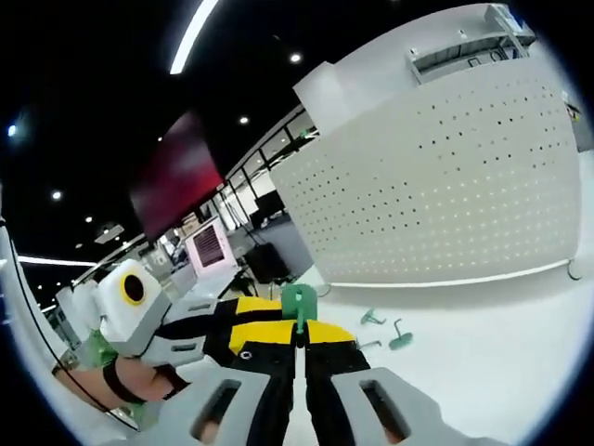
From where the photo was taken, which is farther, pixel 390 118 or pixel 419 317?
pixel 419 317

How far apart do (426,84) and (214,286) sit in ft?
2.866

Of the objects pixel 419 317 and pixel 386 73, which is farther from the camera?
pixel 386 73

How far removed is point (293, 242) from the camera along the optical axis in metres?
2.429

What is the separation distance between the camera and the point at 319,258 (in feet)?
1.798

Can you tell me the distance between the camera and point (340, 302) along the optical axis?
0.472 metres

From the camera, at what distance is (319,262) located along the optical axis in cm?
55.5

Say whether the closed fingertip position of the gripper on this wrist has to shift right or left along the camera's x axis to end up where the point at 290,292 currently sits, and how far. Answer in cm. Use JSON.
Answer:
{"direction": "left", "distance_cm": 1.8}

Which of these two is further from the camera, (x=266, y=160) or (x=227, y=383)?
(x=266, y=160)

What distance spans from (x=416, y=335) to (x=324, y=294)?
12.12 inches

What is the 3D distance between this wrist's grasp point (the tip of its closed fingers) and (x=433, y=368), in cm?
24.4

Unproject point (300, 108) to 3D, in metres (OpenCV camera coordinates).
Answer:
(0.005, -2.421, 3.385)

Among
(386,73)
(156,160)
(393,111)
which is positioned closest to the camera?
(393,111)

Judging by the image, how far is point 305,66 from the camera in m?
2.325

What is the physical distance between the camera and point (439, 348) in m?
0.207

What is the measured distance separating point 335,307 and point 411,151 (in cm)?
38.9

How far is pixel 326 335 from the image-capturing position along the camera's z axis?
8.6 cm

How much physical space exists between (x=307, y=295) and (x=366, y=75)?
2956 mm

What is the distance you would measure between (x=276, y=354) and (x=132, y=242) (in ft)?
20.596

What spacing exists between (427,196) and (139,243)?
627.5cm

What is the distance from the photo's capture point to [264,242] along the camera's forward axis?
2.813 metres

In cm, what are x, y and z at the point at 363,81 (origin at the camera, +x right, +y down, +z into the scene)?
(86.9, -203.6, 202.5)

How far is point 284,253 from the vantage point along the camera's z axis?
2629 mm

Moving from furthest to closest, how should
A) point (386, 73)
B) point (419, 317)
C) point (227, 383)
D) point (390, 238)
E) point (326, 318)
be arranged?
point (386, 73)
point (326, 318)
point (390, 238)
point (419, 317)
point (227, 383)

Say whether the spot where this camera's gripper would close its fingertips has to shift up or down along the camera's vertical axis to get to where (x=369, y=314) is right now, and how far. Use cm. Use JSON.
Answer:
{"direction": "down", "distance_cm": 12.1}

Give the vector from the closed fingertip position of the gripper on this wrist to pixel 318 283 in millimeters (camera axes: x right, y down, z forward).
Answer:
(49, 118, 484)

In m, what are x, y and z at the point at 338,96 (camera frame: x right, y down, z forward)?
(0.519, -1.810, 2.183)
